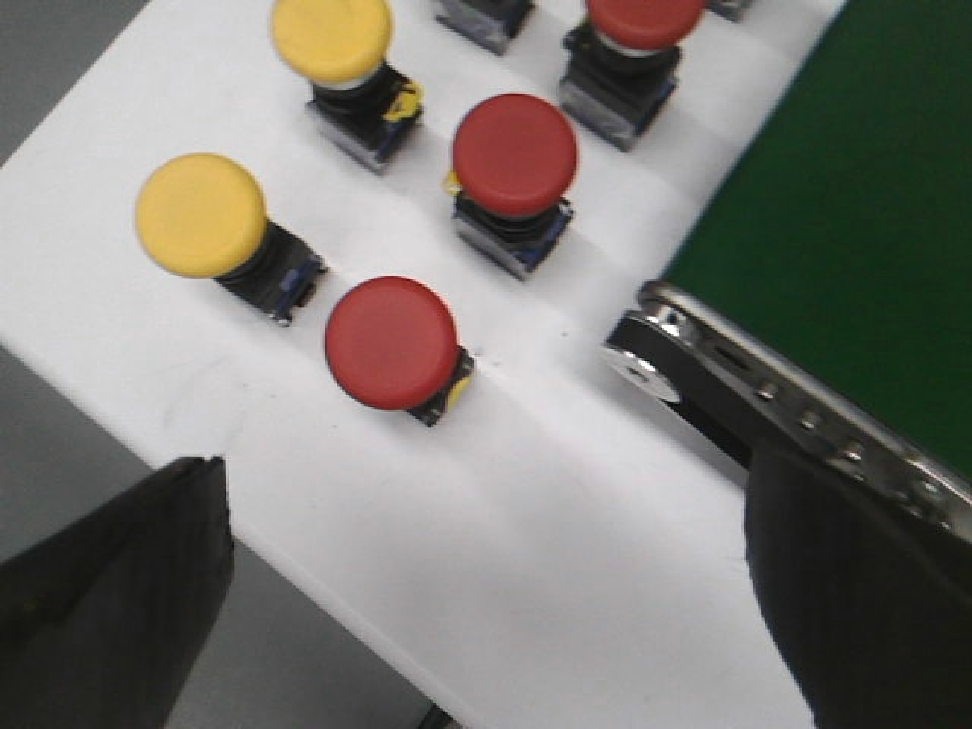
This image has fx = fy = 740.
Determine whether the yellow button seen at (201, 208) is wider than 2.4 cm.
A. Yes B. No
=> A
